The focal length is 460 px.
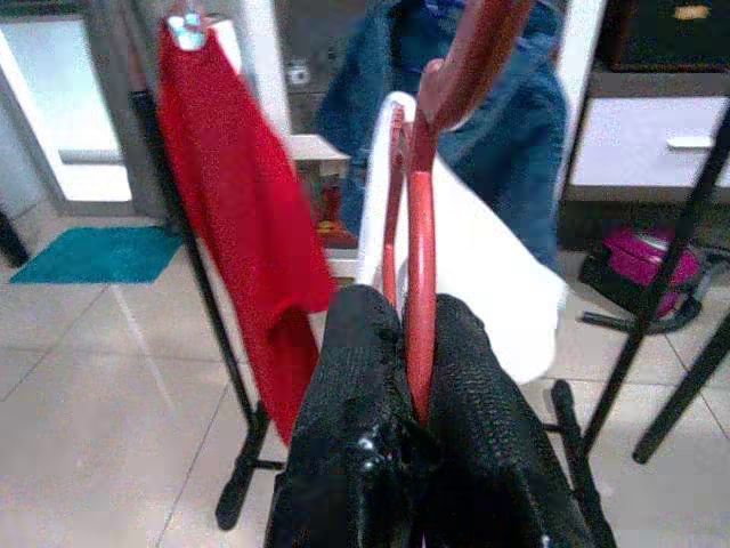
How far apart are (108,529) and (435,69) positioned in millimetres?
1001

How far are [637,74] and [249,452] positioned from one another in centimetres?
102.8

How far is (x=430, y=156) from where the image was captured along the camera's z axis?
80 mm

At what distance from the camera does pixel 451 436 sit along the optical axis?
6.0cm

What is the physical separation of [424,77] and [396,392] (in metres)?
0.049

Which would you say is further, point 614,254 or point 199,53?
point 614,254

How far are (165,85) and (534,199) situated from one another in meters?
0.408

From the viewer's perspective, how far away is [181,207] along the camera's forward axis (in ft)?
1.988

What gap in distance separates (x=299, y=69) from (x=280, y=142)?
2.204ft

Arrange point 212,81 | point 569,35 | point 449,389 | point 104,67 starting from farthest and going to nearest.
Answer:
1. point 104,67
2. point 569,35
3. point 212,81
4. point 449,389

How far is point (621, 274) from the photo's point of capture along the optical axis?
112.9cm

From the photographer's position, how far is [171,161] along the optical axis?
57.3cm

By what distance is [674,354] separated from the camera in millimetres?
1055

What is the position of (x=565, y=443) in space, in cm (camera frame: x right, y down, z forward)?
(37.7, 33.1, 87.0)

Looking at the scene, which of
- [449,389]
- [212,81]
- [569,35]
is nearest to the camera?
[449,389]

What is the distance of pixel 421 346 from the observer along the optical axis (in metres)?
0.070

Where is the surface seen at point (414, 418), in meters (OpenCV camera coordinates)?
(0.007, 0.021, 0.066)

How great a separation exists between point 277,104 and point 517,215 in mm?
692

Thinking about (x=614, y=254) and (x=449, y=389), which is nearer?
(x=449, y=389)

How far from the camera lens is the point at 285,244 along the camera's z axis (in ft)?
1.422

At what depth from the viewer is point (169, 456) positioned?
0.906m

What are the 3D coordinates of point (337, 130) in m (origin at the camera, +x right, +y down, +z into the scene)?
(-0.040, -0.188, 0.626)

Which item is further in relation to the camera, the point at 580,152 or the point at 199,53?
the point at 580,152
